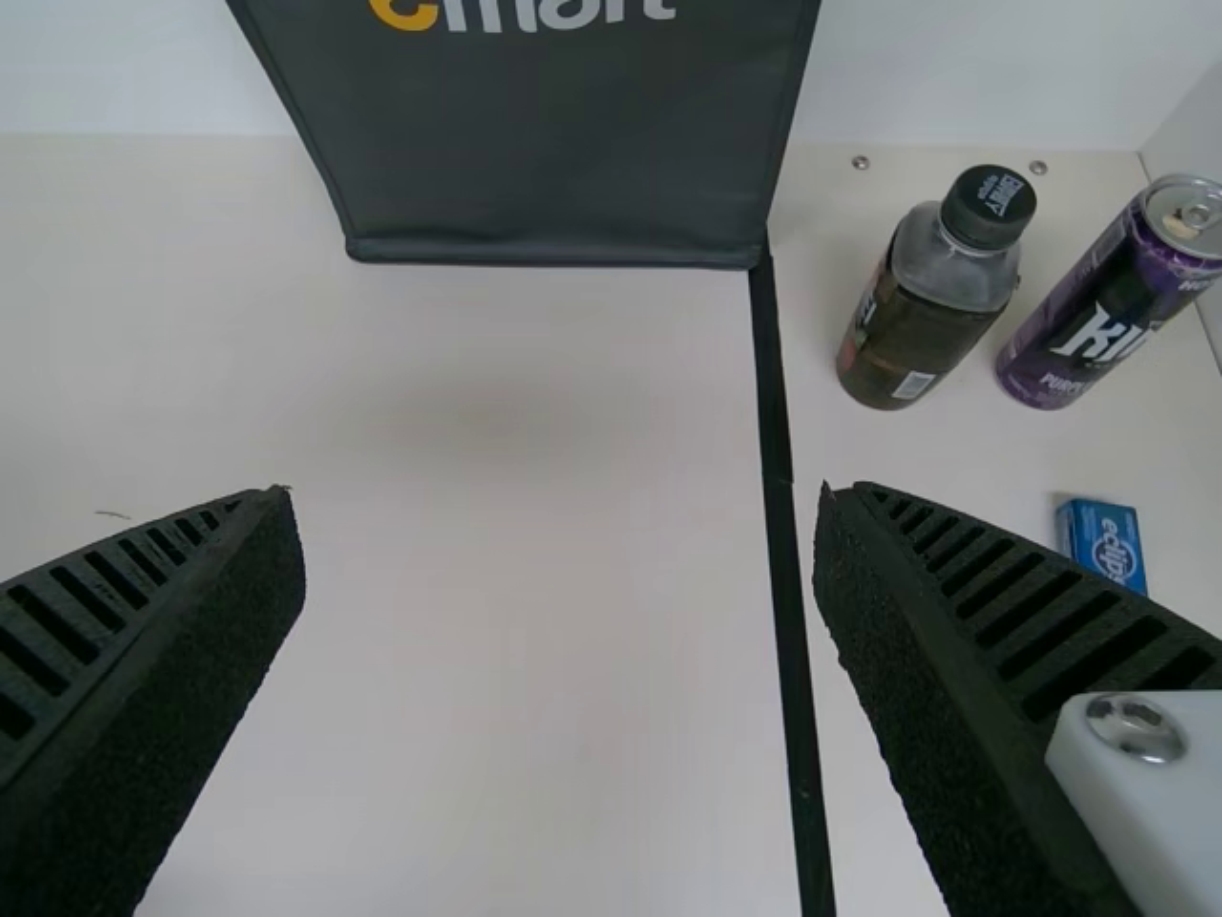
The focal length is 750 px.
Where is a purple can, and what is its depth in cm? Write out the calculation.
Location: (1117, 295)
Opposite edges: (1084, 254), (1151, 333)
Apparent size = √((1151 − 1084)² + (333 − 254)²) = 104 px
Physical size ≈ 5.6 cm
Distance from the camera = focal length × physical size ÷ apparent size = 750 × 5.6 ÷ 104 = 40.4 cm
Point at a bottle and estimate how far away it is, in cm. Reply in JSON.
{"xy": [936, 287], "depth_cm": 38.5}
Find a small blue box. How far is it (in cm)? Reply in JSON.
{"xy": [1102, 545], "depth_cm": 43.6}
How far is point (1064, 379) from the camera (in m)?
0.461
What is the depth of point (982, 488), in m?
0.473
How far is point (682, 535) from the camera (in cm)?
45.8
